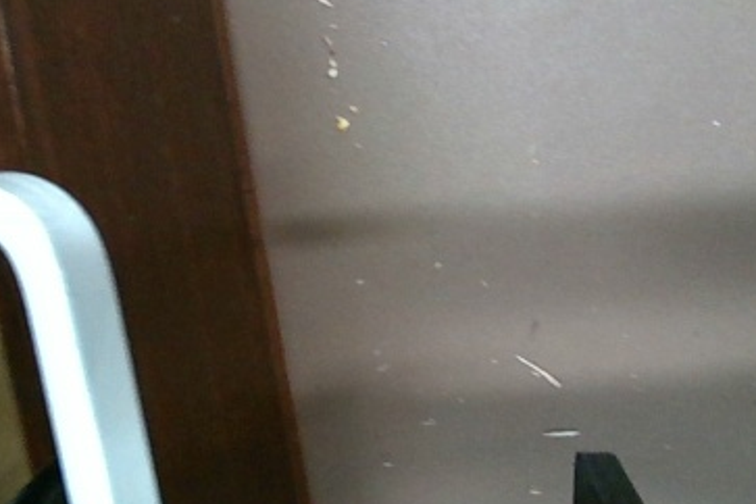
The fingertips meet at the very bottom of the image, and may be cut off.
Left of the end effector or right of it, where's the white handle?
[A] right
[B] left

B

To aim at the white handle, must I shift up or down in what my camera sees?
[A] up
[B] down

A

